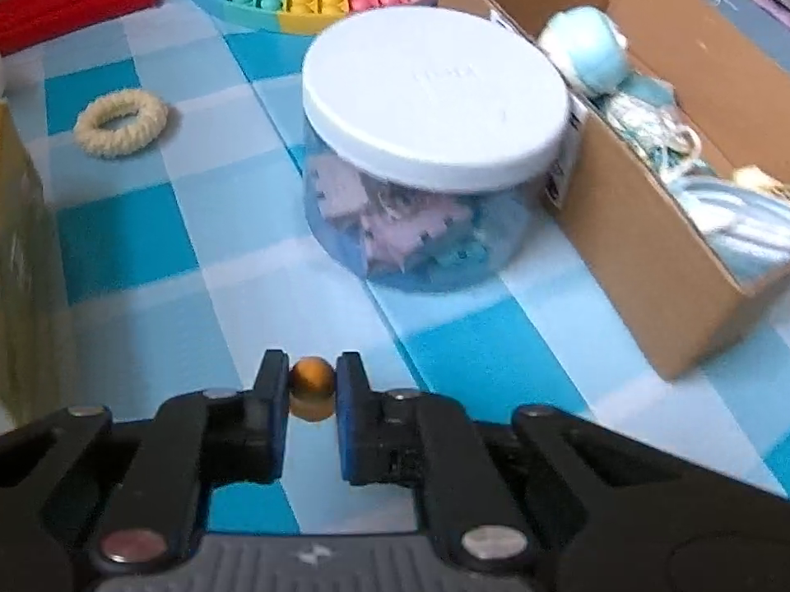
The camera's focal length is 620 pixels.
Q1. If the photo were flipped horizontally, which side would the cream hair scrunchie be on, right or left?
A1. Right.

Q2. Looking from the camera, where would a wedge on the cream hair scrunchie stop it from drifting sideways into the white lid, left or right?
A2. Right.

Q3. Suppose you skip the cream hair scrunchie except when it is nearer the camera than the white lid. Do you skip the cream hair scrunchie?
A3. Yes.

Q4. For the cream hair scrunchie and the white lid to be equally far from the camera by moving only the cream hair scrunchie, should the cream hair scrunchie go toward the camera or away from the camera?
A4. Toward the camera.

